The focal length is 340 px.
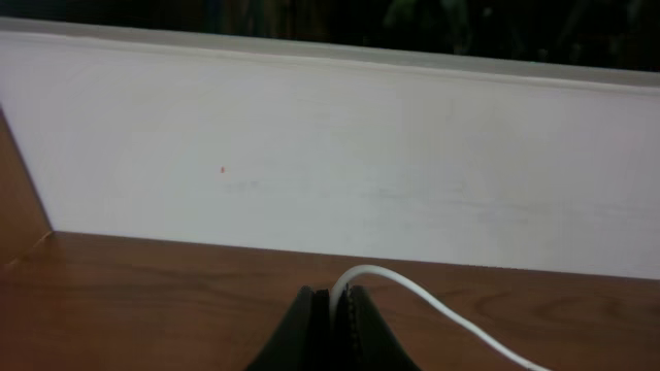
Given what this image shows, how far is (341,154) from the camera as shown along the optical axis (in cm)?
55.2

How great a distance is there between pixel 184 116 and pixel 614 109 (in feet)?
2.184

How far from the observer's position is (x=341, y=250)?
650 mm

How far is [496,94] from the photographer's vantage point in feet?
1.632

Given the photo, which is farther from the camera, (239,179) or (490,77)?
(239,179)

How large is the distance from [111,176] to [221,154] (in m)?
0.210

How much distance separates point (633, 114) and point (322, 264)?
0.558 meters

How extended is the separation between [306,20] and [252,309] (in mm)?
589

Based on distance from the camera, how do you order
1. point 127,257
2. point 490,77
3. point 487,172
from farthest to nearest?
point 127,257
point 487,172
point 490,77

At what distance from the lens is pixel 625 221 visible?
59.9 centimetres

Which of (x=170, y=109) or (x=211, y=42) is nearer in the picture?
(x=211, y=42)

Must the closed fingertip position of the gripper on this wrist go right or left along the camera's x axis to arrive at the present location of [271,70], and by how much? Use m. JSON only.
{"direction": "left", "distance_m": 0.089}

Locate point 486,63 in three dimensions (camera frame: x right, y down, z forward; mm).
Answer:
(234, -187, 507)

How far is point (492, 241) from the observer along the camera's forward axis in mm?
628

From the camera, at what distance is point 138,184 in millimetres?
595

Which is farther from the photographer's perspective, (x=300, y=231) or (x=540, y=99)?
(x=300, y=231)

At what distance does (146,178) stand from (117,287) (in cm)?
18.5

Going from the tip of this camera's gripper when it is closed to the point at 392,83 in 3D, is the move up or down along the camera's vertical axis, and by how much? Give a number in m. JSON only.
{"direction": "up", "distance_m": 0.184}

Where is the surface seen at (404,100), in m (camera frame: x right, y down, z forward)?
(0.109, -0.129, 0.506)

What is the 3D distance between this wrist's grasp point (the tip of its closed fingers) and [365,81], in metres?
0.444

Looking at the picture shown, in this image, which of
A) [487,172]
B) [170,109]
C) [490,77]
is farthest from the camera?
[487,172]

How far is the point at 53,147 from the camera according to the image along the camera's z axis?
0.565 metres

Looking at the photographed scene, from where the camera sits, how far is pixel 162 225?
63.3 centimetres

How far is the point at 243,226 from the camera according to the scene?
62.8cm

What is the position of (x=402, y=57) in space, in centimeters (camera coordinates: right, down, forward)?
(10.5, -19.3, 50.1)

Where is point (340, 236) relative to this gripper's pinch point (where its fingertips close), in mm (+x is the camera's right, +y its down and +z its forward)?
(16, 62, 538)

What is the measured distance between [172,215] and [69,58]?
29.4 centimetres
